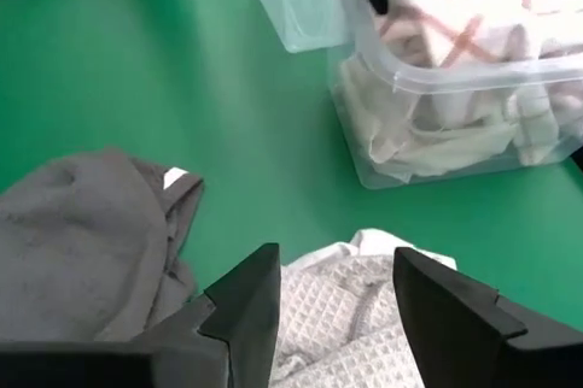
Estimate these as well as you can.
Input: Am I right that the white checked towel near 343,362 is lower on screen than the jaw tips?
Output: yes
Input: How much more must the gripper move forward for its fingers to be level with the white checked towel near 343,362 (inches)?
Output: approx. 3 inches
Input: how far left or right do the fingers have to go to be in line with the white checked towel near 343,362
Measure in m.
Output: right 0.01 metres
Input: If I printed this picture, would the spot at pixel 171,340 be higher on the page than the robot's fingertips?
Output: no
